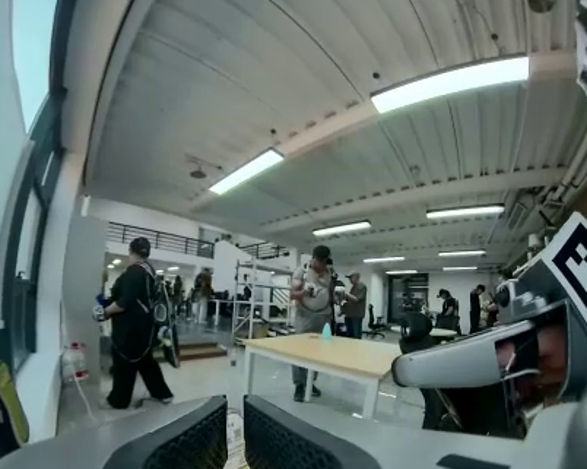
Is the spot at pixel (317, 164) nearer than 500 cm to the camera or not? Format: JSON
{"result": true}

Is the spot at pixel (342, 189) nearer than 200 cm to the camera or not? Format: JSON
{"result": false}

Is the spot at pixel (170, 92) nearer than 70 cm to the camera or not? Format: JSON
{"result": false}

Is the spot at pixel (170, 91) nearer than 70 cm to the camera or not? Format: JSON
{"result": false}

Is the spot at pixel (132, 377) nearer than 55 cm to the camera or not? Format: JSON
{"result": false}

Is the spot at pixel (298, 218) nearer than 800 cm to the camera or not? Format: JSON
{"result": true}

